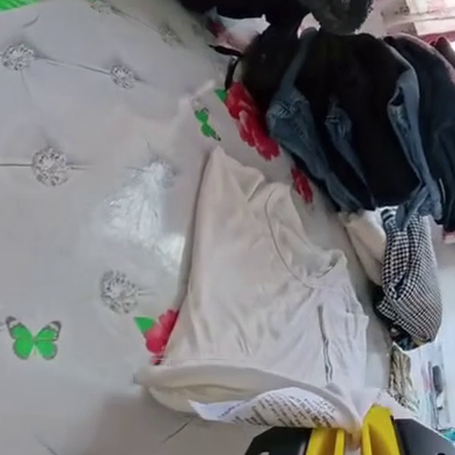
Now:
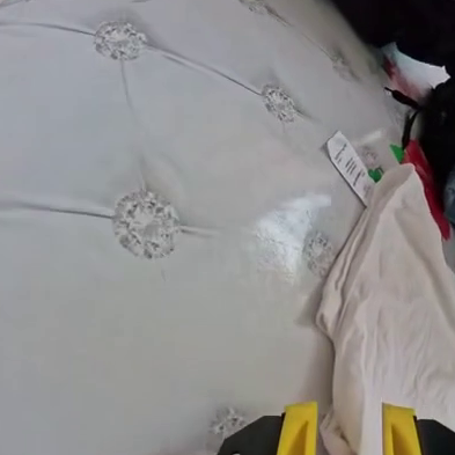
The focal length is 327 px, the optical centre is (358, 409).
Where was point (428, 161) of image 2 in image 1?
[252, 96]
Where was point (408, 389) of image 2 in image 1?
[252, 267]
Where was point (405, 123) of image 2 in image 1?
[228, 69]
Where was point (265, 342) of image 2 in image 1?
[131, 230]
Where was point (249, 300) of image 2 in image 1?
[117, 205]
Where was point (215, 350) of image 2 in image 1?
[100, 235]
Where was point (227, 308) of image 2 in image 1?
[104, 210]
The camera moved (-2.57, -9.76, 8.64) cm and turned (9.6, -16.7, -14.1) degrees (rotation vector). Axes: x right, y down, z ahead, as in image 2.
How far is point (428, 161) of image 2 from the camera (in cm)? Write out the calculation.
Same point in image 1: (252, 96)
Lens distortion: too large to triangulate
Depth: about 36.1 cm
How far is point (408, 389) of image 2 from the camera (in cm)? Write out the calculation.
Same point in image 1: (252, 267)
Lens distortion: too large to triangulate
Depth: about 31.1 cm
